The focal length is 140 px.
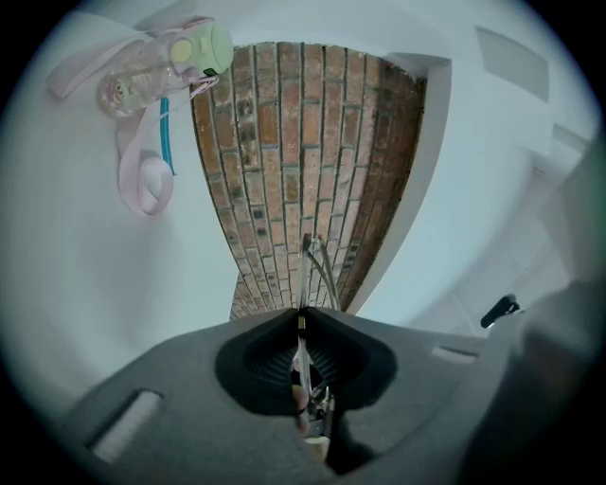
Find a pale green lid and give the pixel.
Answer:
(215, 46)

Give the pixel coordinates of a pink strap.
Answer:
(143,181)

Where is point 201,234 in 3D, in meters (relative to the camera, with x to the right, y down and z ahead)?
(-0.292, -0.021, 0.362)

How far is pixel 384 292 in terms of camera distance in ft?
2.562

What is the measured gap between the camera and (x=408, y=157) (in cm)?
42.0

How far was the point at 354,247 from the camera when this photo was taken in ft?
2.268

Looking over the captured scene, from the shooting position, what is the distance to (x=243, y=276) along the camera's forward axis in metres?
0.686

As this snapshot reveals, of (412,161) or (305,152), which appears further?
(412,161)

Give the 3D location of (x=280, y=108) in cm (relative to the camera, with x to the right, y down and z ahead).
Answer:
(-5.9, -35.5, 29.8)

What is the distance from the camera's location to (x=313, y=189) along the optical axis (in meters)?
0.464

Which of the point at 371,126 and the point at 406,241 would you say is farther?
the point at 406,241

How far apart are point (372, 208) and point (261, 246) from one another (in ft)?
1.597

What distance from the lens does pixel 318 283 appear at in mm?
869

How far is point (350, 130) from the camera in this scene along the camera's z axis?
35.5 centimetres

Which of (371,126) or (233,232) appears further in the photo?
(233,232)

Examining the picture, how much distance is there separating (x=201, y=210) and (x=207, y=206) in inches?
1.66

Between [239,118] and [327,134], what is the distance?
9.80 inches

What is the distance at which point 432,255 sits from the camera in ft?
1.949

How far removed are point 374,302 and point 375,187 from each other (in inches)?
29.50
